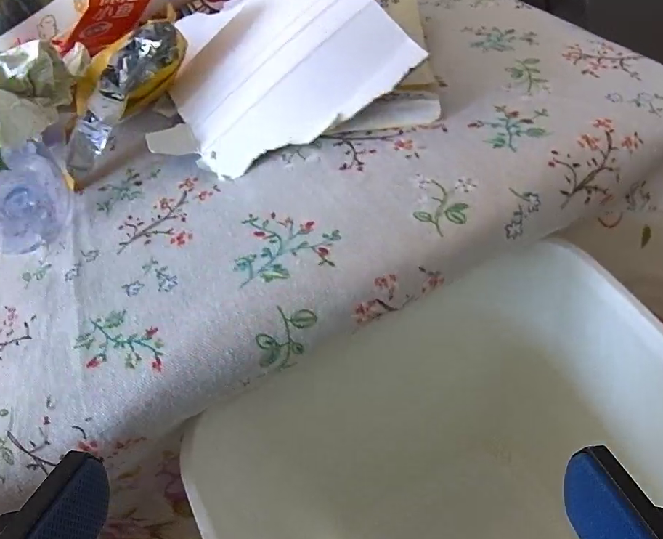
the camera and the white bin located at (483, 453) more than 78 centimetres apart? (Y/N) N.
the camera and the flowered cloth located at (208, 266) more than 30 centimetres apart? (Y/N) N.
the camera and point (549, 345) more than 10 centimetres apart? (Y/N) Y.
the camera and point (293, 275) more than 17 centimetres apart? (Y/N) Y.
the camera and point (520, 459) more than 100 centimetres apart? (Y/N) N.
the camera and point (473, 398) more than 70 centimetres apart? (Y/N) N.
